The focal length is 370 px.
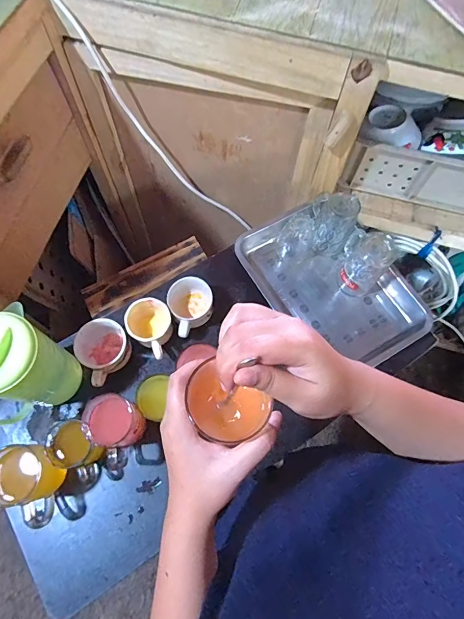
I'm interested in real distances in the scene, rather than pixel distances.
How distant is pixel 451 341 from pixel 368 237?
91.8cm

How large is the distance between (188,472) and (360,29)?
679 millimetres

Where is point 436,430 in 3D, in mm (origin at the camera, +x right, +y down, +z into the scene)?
(180, 106, 323)

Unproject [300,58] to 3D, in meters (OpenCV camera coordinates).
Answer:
(0.109, -0.400, 0.587)

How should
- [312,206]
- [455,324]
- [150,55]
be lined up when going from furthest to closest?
[455,324] → [312,206] → [150,55]

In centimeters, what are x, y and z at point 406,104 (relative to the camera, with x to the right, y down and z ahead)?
(39.2, -46.2, 82.8)

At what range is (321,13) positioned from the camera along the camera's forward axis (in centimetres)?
58.7

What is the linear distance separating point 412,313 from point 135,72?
0.703 metres

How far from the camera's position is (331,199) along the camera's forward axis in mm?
667

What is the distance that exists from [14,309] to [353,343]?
574 millimetres

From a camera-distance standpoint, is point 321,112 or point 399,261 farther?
point 399,261

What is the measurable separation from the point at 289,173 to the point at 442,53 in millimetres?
350

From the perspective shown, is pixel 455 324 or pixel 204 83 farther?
pixel 455 324

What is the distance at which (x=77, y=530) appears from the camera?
1.896 feet

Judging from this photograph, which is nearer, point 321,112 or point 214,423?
point 214,423

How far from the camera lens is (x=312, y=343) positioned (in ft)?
0.828

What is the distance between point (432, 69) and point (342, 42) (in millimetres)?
140

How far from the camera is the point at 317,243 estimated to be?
2.446ft

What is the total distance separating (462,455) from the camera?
32.6 cm

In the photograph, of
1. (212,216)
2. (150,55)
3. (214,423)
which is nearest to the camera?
(214,423)

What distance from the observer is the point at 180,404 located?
0.304m

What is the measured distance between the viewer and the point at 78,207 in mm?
998

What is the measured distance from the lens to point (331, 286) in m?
0.748
